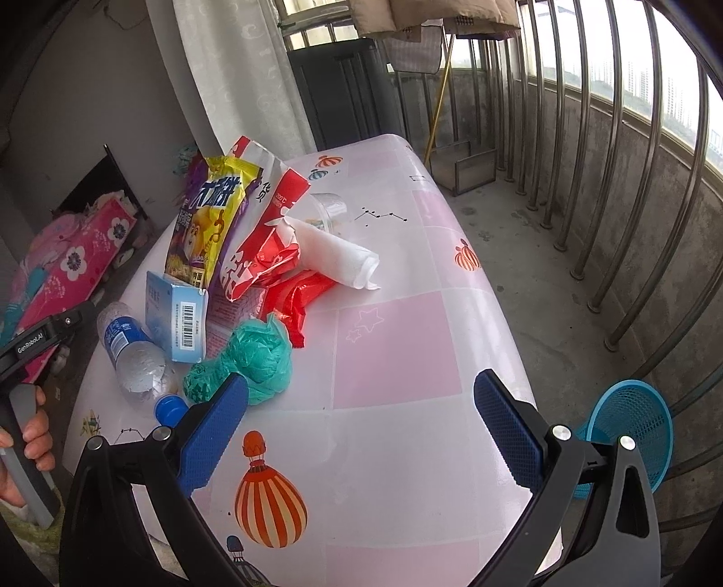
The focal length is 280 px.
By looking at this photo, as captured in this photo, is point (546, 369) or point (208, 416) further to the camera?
point (546, 369)

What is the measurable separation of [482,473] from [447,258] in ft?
0.610

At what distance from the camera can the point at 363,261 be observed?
227mm

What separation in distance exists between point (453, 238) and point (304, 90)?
0.962 meters

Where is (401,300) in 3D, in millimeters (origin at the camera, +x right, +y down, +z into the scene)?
(33, 1, 229)

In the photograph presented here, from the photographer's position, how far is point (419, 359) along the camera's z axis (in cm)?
19.0

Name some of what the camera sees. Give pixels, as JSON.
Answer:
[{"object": "blue basket", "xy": [633, 425]}]

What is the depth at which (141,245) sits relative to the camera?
1785mm

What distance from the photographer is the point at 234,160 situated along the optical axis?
0.791 ft

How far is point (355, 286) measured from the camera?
23.7 cm

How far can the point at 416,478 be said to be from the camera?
0.137m

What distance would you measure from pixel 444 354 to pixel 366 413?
0.222 feet

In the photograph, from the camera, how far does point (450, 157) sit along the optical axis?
114.7 centimetres

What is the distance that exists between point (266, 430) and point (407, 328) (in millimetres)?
131

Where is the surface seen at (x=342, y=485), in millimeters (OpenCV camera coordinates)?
(-11, 114, 143)

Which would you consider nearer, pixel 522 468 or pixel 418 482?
pixel 522 468

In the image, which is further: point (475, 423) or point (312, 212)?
point (312, 212)

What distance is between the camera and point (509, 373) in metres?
0.173
